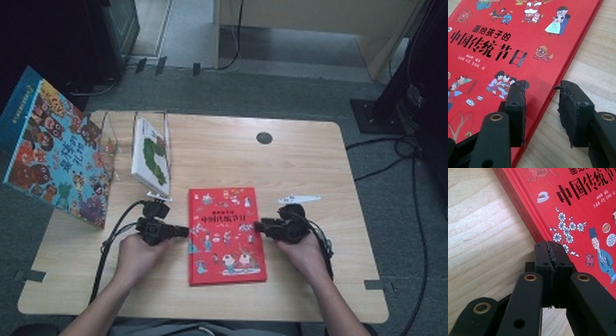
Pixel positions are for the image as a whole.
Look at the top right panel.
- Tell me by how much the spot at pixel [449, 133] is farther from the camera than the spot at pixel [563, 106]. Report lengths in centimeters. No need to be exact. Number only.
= 3
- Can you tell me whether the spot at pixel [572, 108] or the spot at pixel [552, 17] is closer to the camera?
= spot at pixel [572, 108]
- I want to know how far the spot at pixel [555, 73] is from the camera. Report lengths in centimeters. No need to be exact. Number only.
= 12
